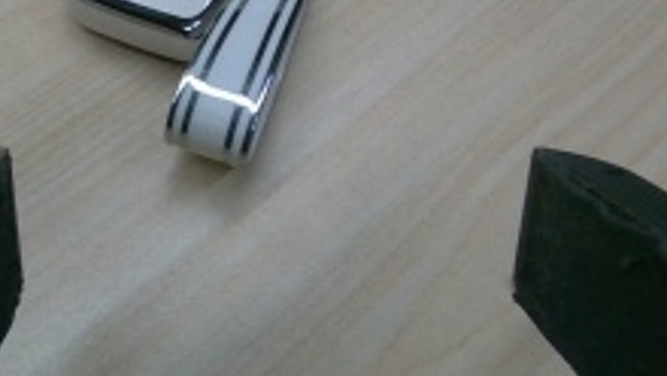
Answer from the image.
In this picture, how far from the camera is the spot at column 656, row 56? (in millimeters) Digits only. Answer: 175
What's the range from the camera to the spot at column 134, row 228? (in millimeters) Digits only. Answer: 132
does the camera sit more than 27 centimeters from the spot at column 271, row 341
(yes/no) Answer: No
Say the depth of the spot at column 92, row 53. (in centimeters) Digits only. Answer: 14.9
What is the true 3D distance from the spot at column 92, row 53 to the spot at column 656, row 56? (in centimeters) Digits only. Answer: 13.8
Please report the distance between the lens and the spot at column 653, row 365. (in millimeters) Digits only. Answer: 78
